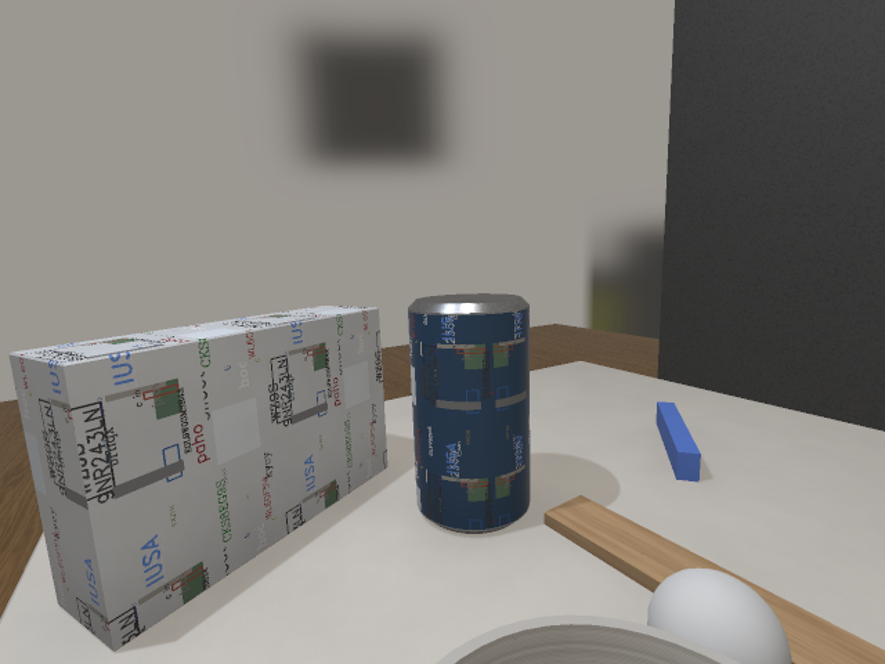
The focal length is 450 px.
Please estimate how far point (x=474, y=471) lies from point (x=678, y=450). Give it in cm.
roughly 14.5 cm
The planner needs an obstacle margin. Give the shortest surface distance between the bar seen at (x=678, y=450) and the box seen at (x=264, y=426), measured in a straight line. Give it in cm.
roughly 18.9 cm
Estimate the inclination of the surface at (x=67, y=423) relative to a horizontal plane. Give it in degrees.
roughly 89 degrees
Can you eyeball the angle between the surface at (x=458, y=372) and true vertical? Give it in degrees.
roughly 0 degrees
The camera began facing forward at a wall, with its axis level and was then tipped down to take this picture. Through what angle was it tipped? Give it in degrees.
roughly 9 degrees
